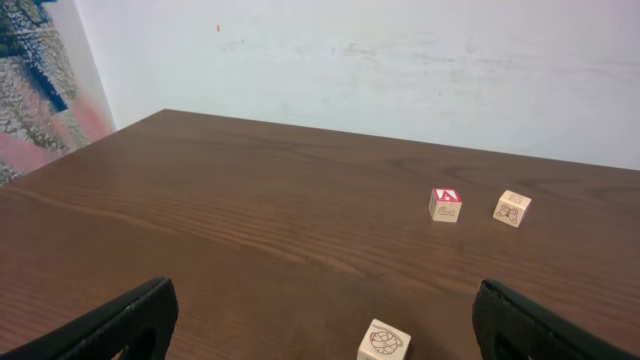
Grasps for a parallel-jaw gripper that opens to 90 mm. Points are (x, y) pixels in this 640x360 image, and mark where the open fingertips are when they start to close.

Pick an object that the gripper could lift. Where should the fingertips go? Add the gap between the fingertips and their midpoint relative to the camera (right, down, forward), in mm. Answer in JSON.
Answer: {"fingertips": [[416, 209], [471, 211]], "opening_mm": 69, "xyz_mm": [153, 38, 410]}

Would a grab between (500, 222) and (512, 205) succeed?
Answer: Yes

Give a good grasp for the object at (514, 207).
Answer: [[488, 206], [531, 223]]

